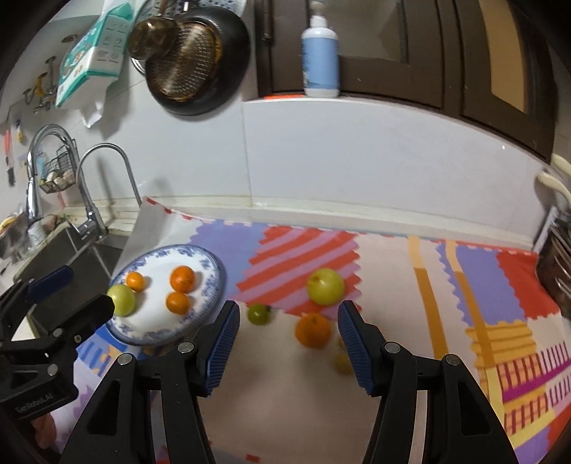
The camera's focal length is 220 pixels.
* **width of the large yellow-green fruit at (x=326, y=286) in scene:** 4.9 centimetres
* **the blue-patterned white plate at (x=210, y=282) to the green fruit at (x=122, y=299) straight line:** 14.3 centimetres
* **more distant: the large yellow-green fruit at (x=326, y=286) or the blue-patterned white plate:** the blue-patterned white plate
